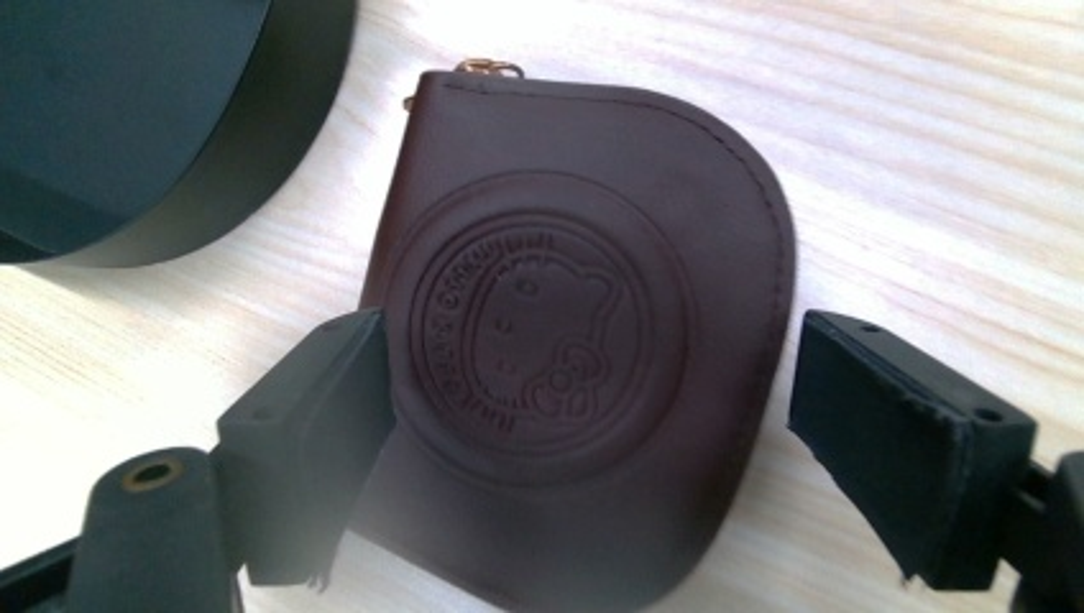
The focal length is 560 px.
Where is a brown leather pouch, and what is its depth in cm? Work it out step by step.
Location: (581, 279)
Edges: (364, 296), (766, 396)
Size in the image = √((766 − 364)² + (396 − 296)²) = 414 px
True size ≈ 8.3 cm
Distance from the camera = focal length × true size ÷ size in the image = 560 × 8.3 ÷ 414 = 11.2 cm
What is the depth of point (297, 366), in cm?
7.7
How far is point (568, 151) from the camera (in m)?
0.11
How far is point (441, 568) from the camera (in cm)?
11.5
